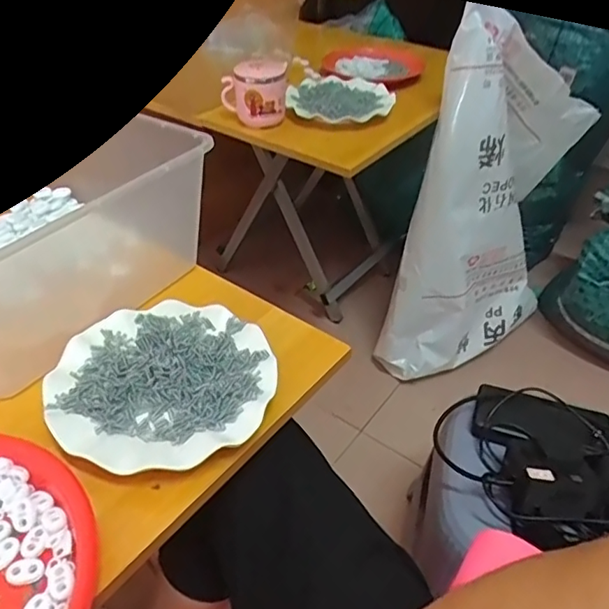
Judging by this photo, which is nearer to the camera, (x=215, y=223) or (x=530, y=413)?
(x=530, y=413)

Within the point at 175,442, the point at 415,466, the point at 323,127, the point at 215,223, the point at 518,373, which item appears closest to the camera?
the point at 175,442

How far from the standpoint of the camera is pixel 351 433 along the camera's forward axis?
103.1 centimetres

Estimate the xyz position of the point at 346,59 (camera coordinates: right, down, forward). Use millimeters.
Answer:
(77, -445, 1015)

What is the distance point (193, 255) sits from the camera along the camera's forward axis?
0.600m

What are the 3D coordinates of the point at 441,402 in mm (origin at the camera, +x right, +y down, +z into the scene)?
(260, 187, 1067)

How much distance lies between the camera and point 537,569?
295 millimetres

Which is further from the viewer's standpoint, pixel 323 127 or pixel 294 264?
pixel 294 264

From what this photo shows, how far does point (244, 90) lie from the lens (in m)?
0.807

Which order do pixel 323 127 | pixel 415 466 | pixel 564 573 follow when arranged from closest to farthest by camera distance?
pixel 564 573 < pixel 323 127 < pixel 415 466

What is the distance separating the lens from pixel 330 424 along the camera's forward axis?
104.0 centimetres

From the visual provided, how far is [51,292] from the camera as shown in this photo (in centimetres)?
55.7

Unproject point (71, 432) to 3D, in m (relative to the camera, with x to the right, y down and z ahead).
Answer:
(-0.175, 0.097, 0.422)

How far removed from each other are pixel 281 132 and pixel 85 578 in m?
0.666

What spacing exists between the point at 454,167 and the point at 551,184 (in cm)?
38.5

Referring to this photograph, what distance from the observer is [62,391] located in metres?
0.449

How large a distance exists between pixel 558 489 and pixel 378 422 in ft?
1.582

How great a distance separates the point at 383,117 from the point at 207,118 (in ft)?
0.895

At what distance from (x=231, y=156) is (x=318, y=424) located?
1.784 ft

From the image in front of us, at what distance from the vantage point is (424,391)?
1074 mm

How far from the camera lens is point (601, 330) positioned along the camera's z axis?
3.436 ft

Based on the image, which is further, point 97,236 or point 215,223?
point 215,223

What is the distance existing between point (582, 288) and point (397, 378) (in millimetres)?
381
